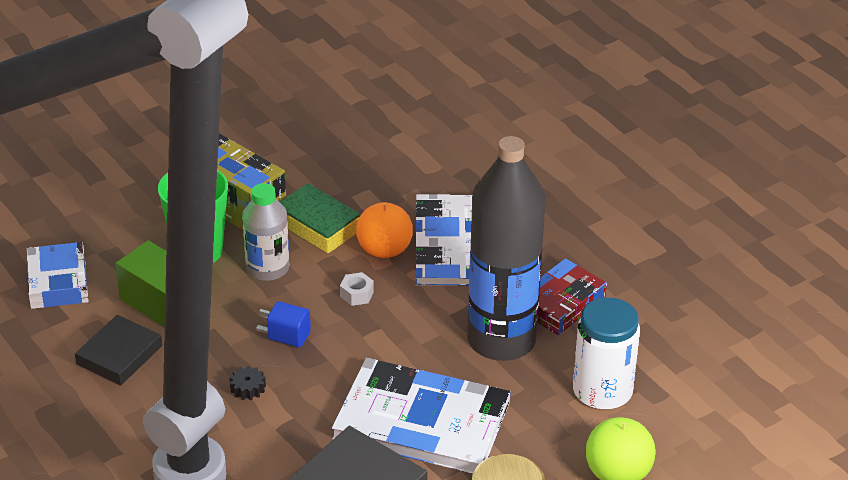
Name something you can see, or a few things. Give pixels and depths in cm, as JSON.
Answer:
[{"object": "jar", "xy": [606, 353], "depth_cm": 230.8}]

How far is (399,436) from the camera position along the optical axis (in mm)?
2313

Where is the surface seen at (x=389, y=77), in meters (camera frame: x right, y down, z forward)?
(-0.051, -0.242, 2.892)

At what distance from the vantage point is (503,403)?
7.730ft

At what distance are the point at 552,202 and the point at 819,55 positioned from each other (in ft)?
1.809

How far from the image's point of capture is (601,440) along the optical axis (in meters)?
2.247

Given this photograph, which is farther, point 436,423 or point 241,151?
point 241,151

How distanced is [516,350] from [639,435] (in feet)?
0.802

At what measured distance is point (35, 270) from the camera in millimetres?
2518

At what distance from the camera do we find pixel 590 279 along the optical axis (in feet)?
8.251

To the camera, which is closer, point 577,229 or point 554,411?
point 554,411

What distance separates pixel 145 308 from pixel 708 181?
806 millimetres

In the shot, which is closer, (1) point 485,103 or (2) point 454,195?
(2) point 454,195

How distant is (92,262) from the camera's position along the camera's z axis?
8.440 ft

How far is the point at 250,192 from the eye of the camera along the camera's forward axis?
256.9 cm

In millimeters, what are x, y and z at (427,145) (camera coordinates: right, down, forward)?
(5, -135, 2769)

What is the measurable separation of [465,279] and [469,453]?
31.8cm

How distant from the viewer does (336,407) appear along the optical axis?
2376 mm
